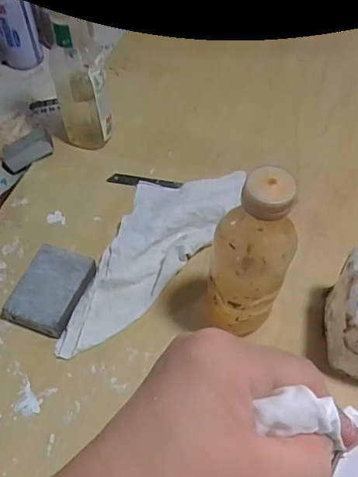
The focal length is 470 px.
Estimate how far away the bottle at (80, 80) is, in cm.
61.1
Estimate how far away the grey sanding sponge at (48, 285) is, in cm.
54.1
